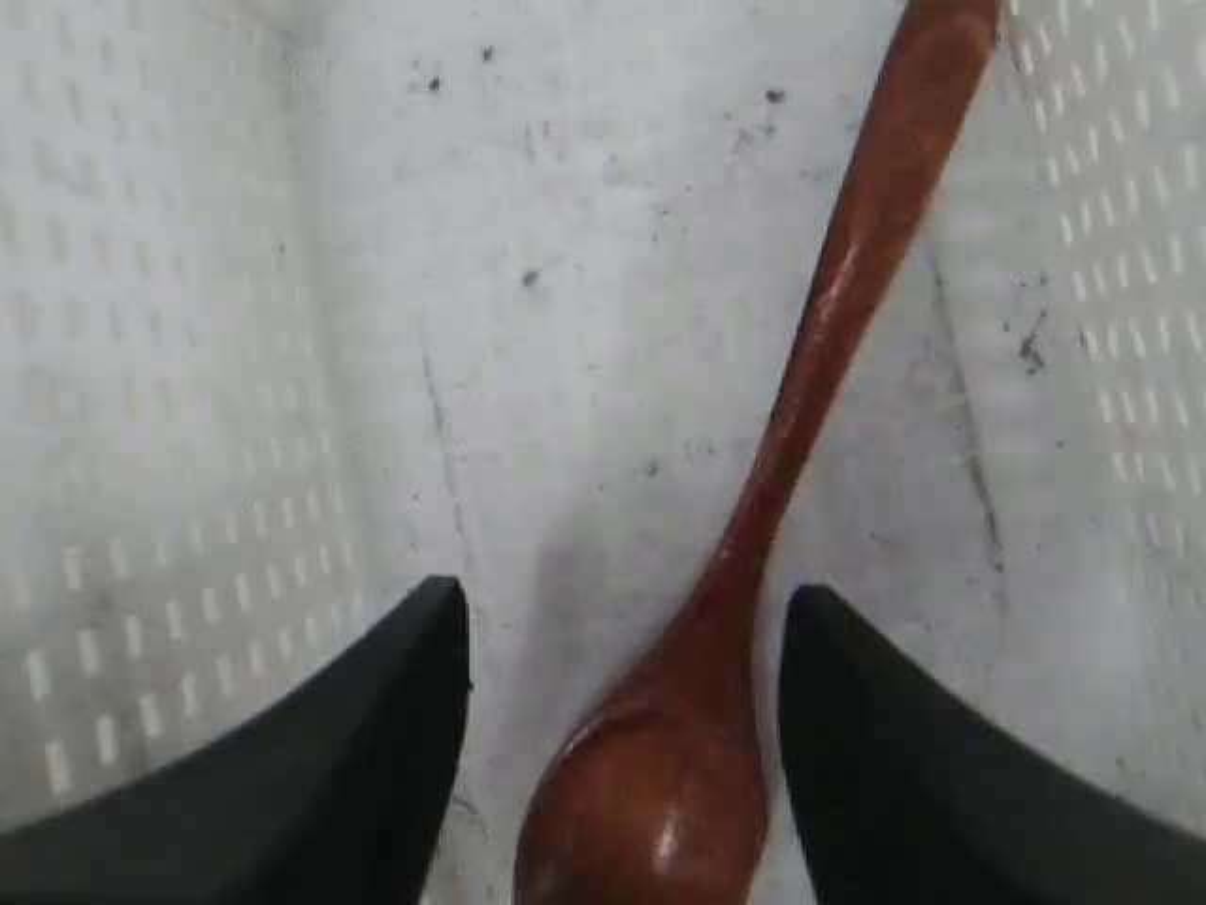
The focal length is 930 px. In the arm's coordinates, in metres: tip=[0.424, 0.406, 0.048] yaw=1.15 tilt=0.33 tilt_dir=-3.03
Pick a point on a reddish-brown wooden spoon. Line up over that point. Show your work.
Reddish-brown wooden spoon: at (722, 619)
Spot straight below the gripper: (646, 590)
Gap right in the image ~ 0.013 m
Gap up in the image ~ -0.003 m
Image right, in the arm's axes = (cos(yaw), sin(yaw)) = (cos(1.15), sin(1.15)) = (0.408, 0.913)
Image up, in the arm's axes = (-sin(yaw), cos(yaw)) = (-0.913, 0.408)
Move = gap right * image right + gap up * image up = 0.013 * (0.408, 0.913) + (-0.003) * (-0.913, 0.408) = (0.008, 0.011) m
New position = tip + move = (0.424, 0.406) + (0.008, 0.011) = (0.432, 0.417) m
Length of the move = sqrt(0.008**2 + 0.011**2) = 0.014 m
Already lined up (within 0.02 m)? 0.014 < 0.02, so yes
